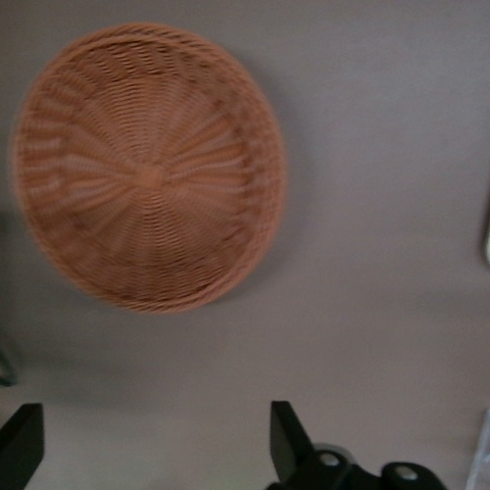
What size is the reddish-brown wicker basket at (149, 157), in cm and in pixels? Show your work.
True span ~ 28.9 cm
Edges: (97, 32), (203, 304)
Apparent span = sqrt((203 - 97)**2 + (304 - 32)**2) = 292 px
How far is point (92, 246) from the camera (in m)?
0.474
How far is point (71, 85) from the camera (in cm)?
41.3
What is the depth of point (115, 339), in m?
0.527
